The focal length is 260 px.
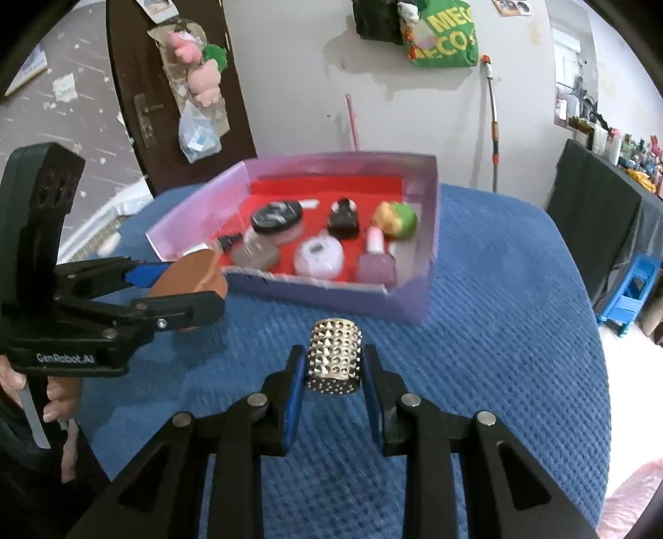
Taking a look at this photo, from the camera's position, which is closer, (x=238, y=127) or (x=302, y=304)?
(x=302, y=304)

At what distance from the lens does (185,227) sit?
0.301 meters

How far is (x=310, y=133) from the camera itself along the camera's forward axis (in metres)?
1.255

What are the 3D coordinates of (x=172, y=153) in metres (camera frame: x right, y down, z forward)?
(-0.711, -0.599, 0.847)

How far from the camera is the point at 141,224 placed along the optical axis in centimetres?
47.8

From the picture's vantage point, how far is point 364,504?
4.12 inches

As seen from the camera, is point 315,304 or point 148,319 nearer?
point 148,319

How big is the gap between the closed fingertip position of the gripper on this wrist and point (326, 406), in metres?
0.049

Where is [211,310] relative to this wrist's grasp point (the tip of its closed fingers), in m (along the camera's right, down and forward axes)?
(-0.070, -0.024, 0.004)

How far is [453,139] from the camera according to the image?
3.322 feet

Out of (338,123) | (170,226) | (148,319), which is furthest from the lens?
(338,123)

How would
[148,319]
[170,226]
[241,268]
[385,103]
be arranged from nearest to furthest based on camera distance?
1. [148,319]
2. [241,268]
3. [170,226]
4. [385,103]

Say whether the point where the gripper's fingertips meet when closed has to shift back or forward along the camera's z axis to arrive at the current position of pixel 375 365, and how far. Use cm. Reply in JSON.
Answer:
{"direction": "back", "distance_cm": 3.4}

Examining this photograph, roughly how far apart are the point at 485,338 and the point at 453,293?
0.052 metres

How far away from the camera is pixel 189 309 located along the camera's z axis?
12.3cm

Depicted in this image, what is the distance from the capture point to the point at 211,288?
5.47 inches

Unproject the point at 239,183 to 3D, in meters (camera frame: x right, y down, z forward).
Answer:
(-0.155, -0.175, 0.379)

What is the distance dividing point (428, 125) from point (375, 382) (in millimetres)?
1336

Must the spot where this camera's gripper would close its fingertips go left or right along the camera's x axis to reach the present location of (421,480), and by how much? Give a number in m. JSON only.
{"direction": "right", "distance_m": 0.019}

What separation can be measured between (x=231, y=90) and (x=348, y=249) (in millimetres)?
1474

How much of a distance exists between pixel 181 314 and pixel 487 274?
251 millimetres

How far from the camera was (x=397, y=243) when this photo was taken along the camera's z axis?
0.263m

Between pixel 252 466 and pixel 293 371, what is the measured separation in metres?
0.045

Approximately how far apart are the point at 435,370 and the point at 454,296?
0.074m

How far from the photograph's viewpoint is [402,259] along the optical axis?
245 mm

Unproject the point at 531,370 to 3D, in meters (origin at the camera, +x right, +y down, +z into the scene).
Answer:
(0.149, 0.062, 0.140)

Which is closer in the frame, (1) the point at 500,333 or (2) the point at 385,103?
(1) the point at 500,333
